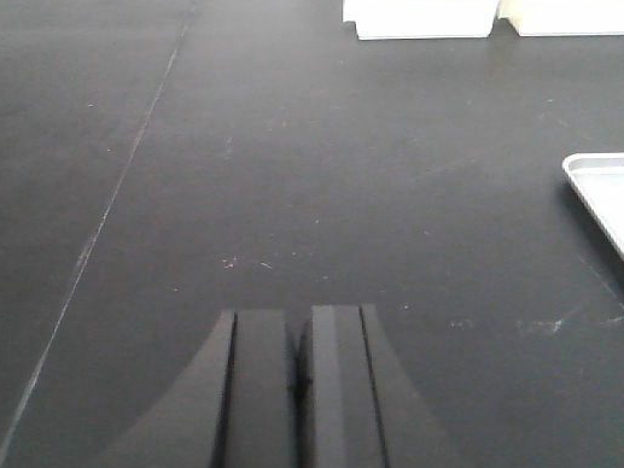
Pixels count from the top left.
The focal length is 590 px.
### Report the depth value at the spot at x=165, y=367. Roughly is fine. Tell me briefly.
Approximately 282 mm.

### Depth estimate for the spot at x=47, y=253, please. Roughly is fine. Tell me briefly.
Approximately 342 mm.

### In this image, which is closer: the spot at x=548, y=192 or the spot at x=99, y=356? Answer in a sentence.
The closer one is the spot at x=99, y=356.

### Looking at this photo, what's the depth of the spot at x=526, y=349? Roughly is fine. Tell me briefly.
Somewhere near 289 mm.

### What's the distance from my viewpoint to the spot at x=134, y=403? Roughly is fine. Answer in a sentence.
It's roughly 267 mm from the lens.

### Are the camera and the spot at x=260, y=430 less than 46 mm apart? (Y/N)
N.

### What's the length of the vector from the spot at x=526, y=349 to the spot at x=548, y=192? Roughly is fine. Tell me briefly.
About 136 mm, straight-line.

